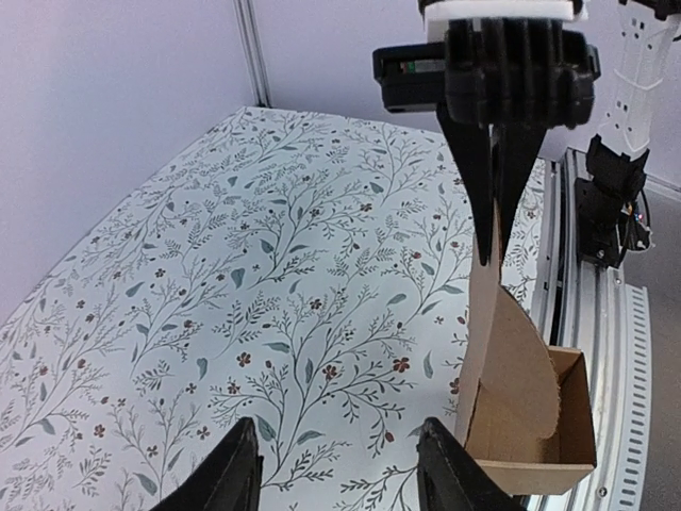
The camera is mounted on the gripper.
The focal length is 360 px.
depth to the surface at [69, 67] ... 43 centimetres.
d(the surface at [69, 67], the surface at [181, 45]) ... 25 centimetres.
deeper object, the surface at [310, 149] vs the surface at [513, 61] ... The surface at [310, 149].
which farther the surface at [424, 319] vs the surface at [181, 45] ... The surface at [181, 45].
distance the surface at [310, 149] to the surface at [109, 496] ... 62 centimetres.
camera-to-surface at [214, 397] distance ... 35 centimetres.
